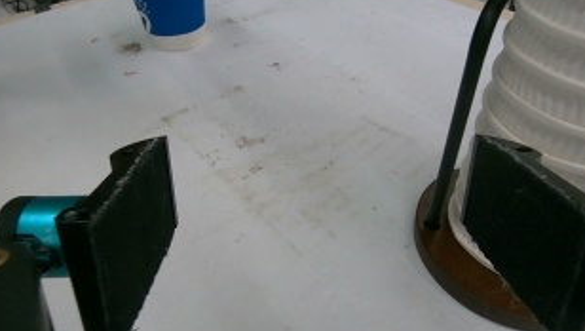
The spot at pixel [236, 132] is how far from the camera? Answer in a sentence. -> The z-distance from the camera to the spot at pixel [236, 132] is 31cm.
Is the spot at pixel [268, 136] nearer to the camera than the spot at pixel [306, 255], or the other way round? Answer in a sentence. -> Checking the spot at pixel [306, 255] against the spot at pixel [268, 136], the one with less depth is the spot at pixel [306, 255].
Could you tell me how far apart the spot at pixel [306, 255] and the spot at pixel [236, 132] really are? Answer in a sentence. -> The Euclidean distance from the spot at pixel [306, 255] to the spot at pixel [236, 132] measures 12cm.
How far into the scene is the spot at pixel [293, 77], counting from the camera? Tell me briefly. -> The spot at pixel [293, 77] is at a depth of 37cm.
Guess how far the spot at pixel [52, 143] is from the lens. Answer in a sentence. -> Along the camera's viewing axis, the spot at pixel [52, 143] is 31cm out.
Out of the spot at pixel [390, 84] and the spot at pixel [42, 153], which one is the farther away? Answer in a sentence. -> As for the spot at pixel [390, 84] and the spot at pixel [42, 153], the farther away is the spot at pixel [390, 84].
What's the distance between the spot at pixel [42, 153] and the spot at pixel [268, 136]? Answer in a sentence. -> The distance separating the spot at pixel [42, 153] and the spot at pixel [268, 136] is roughly 17cm.
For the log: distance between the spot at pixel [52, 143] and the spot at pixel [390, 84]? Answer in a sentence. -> A string stretched from the spot at pixel [52, 143] to the spot at pixel [390, 84] would measure 27cm.
